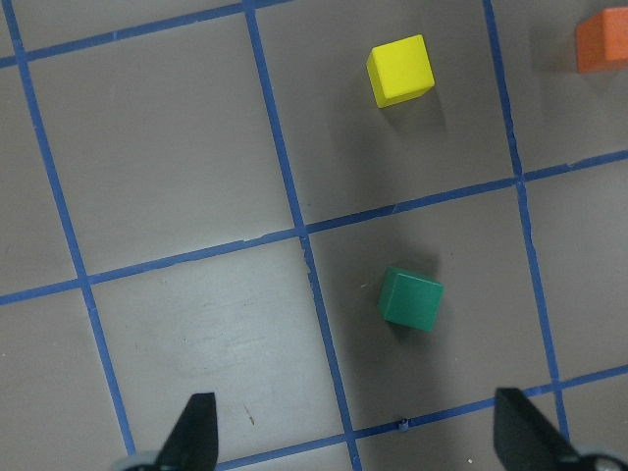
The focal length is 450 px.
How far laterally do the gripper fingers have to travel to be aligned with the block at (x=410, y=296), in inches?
The lateral offset of the block at (x=410, y=296) from the gripper fingertips is 3.1 inches right.
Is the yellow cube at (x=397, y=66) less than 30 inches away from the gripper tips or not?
Yes.
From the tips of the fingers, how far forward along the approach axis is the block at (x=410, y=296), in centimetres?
The along-axis distance from the fingertips to the block at (x=410, y=296) works out to 28.9 centimetres.
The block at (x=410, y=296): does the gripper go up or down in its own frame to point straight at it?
In gripper coordinates, the vertical direction toward the block at (x=410, y=296) is down.
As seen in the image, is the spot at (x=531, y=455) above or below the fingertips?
In the image, the spot at (x=531, y=455) is below the fingertips.
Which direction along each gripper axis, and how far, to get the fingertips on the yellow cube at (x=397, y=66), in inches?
The hand-frame displacement from the fingertips to the yellow cube at (x=397, y=66) is 2.4 inches right, 7.4 inches up and 11.5 inches forward.
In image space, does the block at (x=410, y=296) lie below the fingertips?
No.
